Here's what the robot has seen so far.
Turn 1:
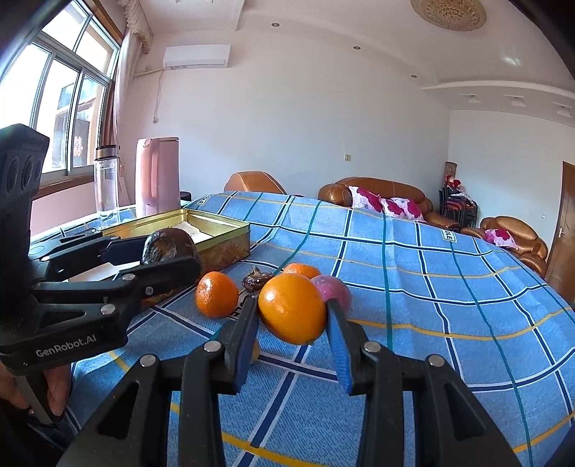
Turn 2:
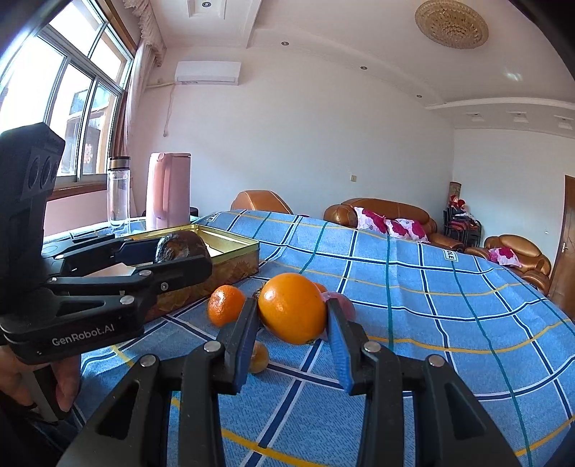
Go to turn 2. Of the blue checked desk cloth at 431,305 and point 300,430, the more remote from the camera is the blue checked desk cloth at 431,305.
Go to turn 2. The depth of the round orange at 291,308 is 10cm.
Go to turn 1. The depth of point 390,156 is 300cm.
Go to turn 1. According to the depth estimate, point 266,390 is 14cm from the camera.
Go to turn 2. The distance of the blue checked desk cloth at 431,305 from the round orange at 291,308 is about 30cm.
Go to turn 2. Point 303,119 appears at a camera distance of 249cm.
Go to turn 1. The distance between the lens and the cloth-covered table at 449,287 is 28cm.
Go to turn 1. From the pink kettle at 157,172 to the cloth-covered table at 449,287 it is 66cm.
